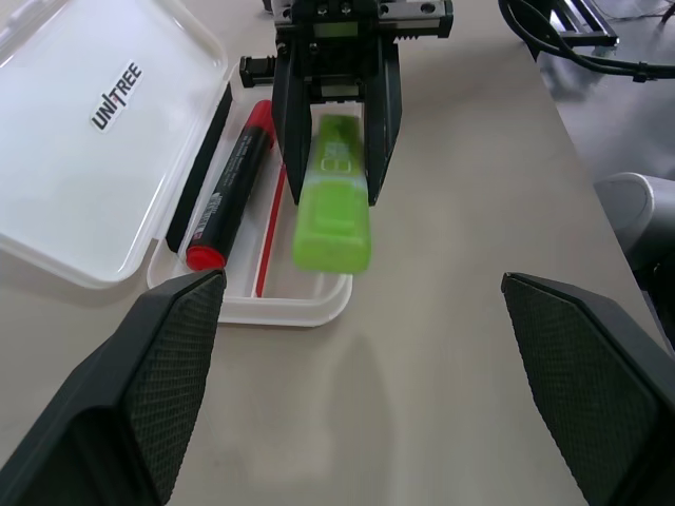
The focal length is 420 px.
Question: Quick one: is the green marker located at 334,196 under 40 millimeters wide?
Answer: yes

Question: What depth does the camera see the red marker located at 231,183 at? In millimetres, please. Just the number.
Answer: 211

